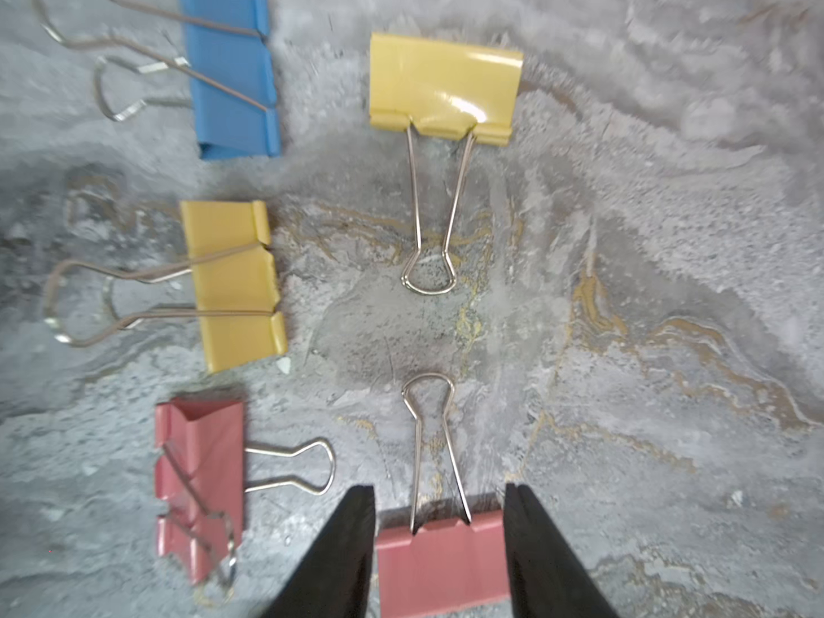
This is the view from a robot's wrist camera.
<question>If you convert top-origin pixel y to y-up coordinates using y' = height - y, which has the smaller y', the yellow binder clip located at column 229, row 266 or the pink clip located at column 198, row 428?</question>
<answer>the pink clip</answer>
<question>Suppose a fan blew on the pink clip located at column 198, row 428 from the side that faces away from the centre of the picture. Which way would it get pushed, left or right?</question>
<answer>right</answer>
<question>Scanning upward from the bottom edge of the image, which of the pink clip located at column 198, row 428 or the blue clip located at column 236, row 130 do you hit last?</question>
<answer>the blue clip</answer>
